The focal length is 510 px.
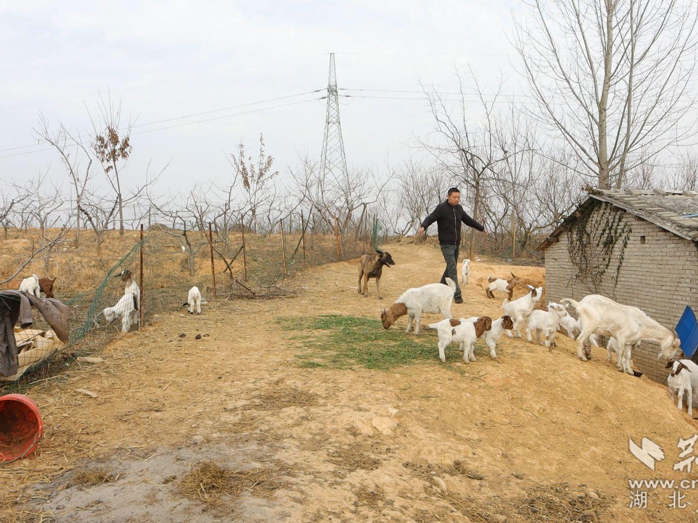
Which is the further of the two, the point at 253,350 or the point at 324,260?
the point at 324,260

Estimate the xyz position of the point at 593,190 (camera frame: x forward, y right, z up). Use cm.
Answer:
(1082, 513, 150)

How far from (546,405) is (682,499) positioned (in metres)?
1.53

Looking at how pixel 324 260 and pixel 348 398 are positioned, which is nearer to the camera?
pixel 348 398

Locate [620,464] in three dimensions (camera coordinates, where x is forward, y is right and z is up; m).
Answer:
(5.30, 2.79, -2.09)

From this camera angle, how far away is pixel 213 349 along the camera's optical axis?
763 cm

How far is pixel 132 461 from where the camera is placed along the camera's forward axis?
13.3ft

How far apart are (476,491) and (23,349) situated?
5.26 meters

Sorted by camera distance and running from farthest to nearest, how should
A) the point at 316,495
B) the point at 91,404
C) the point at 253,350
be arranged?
the point at 253,350, the point at 91,404, the point at 316,495

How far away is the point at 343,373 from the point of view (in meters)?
6.39

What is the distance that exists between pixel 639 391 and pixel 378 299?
20.3 ft

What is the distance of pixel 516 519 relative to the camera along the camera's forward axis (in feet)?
12.9

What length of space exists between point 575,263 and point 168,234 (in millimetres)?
9086

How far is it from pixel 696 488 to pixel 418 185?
31334 mm

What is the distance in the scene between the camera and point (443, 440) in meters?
4.94

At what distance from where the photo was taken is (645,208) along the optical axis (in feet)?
31.7

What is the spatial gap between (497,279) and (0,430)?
12.1 metres

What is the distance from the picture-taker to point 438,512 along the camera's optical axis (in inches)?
148

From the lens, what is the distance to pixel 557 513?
4.16 metres

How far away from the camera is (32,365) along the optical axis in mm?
6031

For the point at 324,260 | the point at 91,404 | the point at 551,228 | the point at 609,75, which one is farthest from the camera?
the point at 551,228

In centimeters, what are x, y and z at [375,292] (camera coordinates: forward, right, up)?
(1349, 69, -83)

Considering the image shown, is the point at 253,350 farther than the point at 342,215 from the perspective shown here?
No
